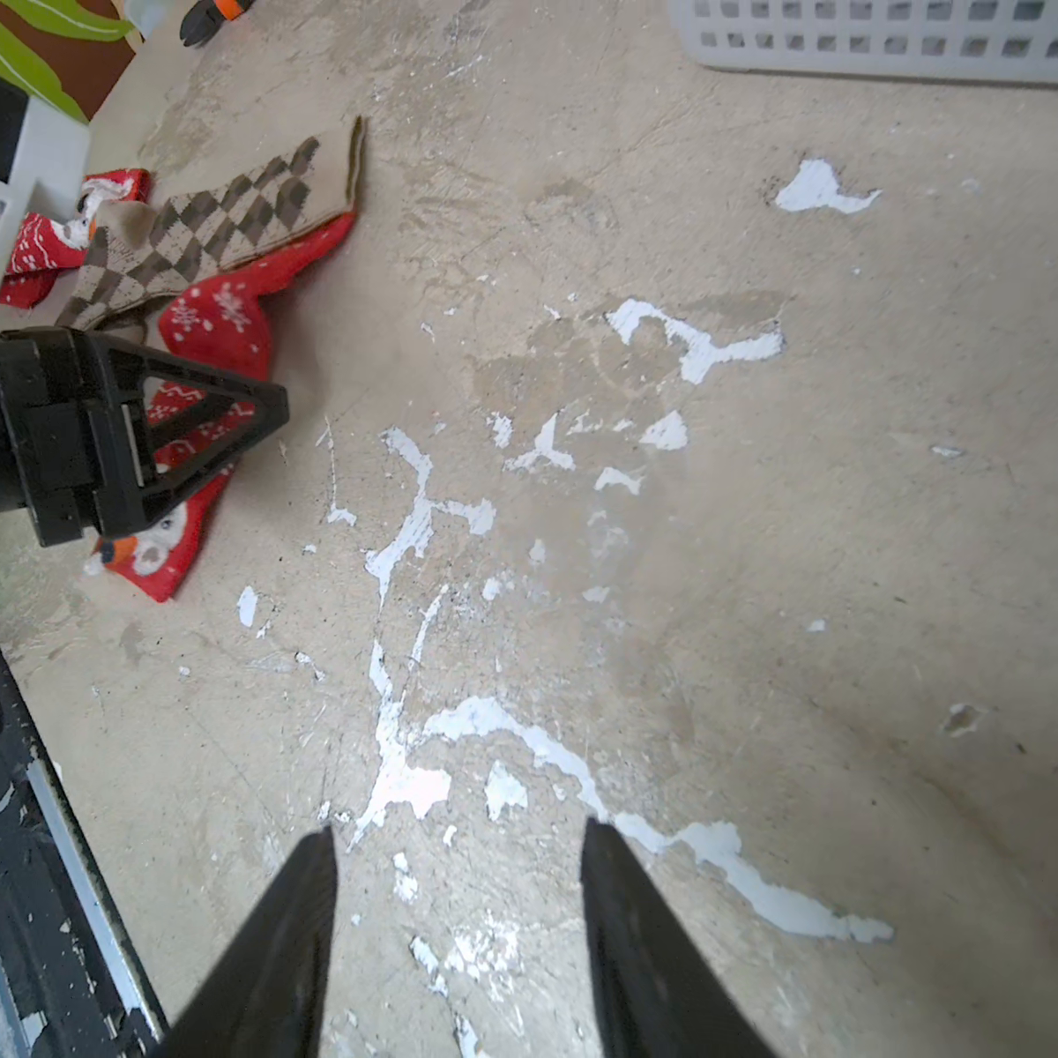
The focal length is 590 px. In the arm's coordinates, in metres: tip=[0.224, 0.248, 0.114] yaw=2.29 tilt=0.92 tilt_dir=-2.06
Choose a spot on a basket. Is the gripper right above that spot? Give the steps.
Basket: at (823, 38)
Going straight down, the gripper lands at: (597, 827)
Offset right in the picture: about 0.103 m
Offset up in the picture: about 0.233 m
Picture right, in the arm's axes = (cos(yaw), sin(yaw)) = (cos(2.29), sin(2.29)) = (-0.659, 0.752)
Picture up, in the arm's axes = (-sin(yaw), cos(yaw)) = (-0.752, -0.659)
Move = offset right * picture right + offset up * picture up = 0.103 * (-0.659, 0.752) + 0.233 * (-0.752, -0.659) = (-0.243, -0.076) m
Goal = tip + move = (0.224, 0.248) + (-0.243, -0.076) = (-0.019, 0.172) m
Length of the move = sqrt((-0.243)^2 + (-0.076)^2) = 0.255 m
Lined up (within 0.02 m)? 0.255 >= 0.02, so no
